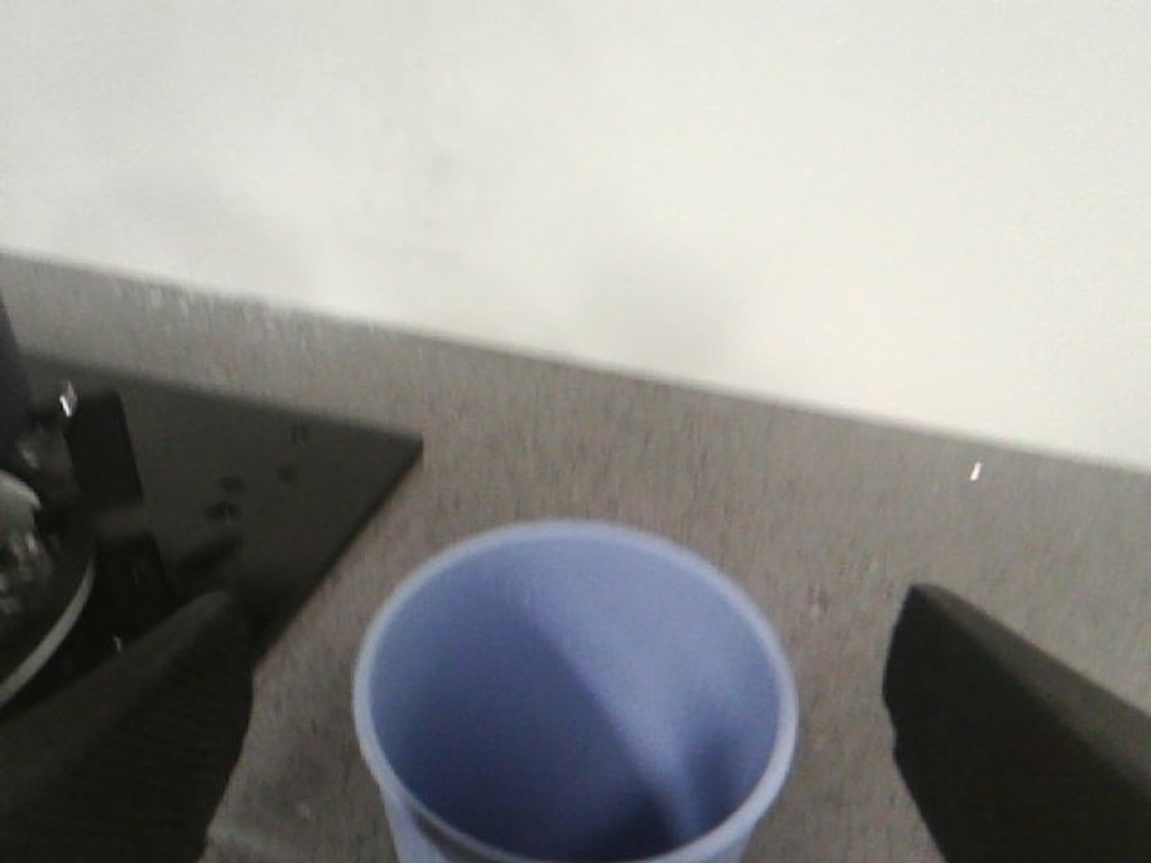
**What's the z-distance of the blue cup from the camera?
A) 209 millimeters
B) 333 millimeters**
A

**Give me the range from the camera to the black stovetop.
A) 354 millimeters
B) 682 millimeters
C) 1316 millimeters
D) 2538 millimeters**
A

